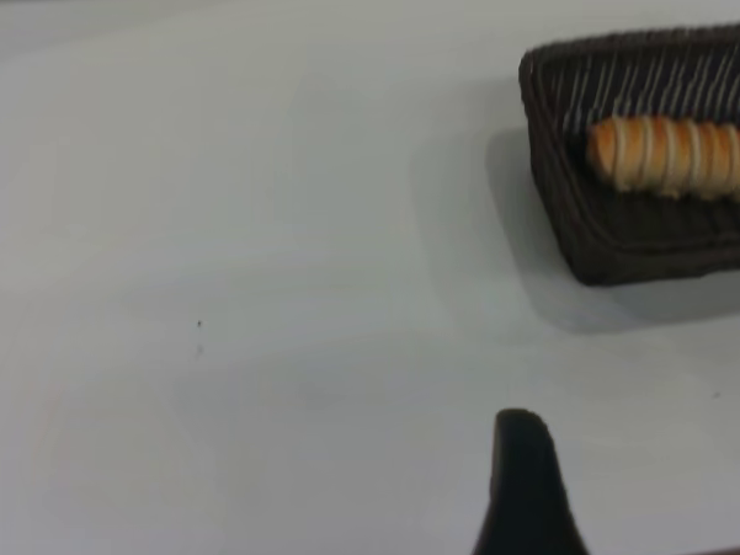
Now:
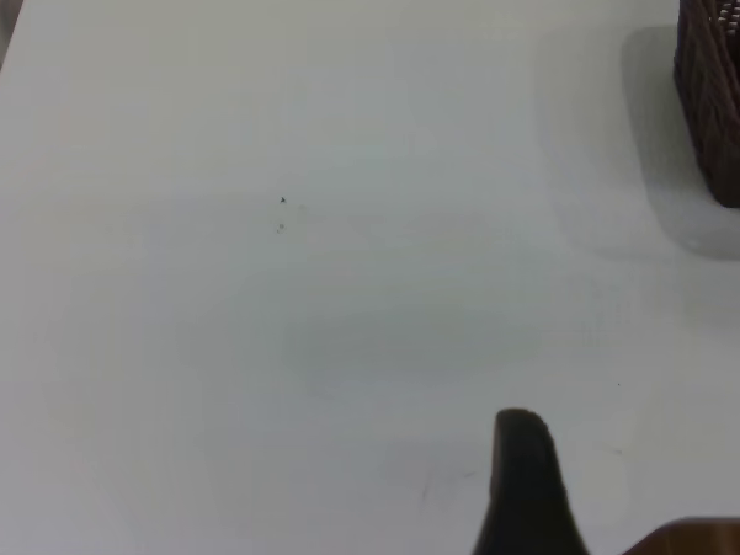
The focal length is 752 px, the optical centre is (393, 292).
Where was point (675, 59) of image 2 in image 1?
[530, 161]
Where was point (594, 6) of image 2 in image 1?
[457, 118]
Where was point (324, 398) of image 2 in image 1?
[254, 506]
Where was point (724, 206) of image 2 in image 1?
[586, 285]
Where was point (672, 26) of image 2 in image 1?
[525, 129]
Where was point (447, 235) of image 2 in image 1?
[352, 337]
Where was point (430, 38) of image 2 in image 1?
[317, 158]
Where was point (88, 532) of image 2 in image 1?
out of view
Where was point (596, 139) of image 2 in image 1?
[472, 236]
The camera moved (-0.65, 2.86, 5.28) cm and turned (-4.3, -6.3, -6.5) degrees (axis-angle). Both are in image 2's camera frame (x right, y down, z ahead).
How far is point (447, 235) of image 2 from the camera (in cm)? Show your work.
In image 1: (352, 337)
Lens distortion: small
With the camera's turn undone = (352, 337) rotated by (4.3, 6.3, 6.5) degrees = (433, 280)
Shift in y = 280 − 235 = 45 px
Pixels from centre = 280 − 292 = -12 px
Depth = (focal length × move down − pixels from centre × move ahead) / shift = (752 × 2.86 − (-12) × 5.28) / 45 = (2150.72 − (-63.36)) / 45 = 2214.08 / 45 = 49.2 cm
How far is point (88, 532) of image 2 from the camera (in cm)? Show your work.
In image 1: out of view, so can't triangulate
Estimated depth ≈ 40.4 cm
